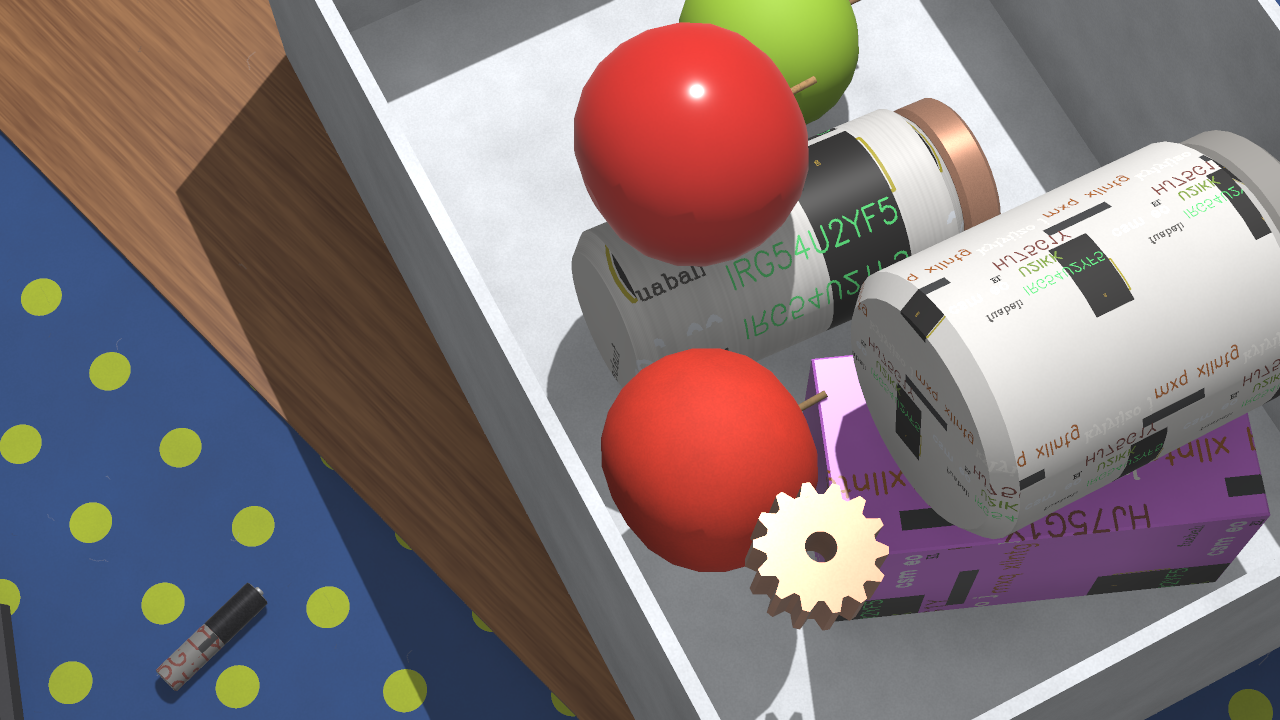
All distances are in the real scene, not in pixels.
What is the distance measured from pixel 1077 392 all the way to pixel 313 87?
1.081 feet

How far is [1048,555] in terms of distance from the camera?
71.9 cm

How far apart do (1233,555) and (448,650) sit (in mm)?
273

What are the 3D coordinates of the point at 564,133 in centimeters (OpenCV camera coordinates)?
(-2.9, -8.7, 84.3)

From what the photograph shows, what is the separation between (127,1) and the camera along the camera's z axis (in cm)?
87.1

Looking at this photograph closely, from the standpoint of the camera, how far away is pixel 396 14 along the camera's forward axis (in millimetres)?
864

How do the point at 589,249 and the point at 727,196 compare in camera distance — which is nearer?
the point at 727,196

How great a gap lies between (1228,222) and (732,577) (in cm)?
22.6

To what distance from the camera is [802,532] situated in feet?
2.184

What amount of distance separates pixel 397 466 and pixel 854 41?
228 mm

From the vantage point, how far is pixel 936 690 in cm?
76.0

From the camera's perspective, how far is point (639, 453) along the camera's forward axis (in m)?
0.688

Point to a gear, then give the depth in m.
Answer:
[825, 536], 0.670 m

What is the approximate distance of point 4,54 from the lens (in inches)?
33.96

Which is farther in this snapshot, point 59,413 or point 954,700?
point 59,413

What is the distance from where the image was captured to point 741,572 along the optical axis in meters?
0.777

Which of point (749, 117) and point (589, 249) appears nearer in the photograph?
point (749, 117)

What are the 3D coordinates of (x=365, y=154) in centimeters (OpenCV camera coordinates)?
(-9.3, -7.0, 74.5)
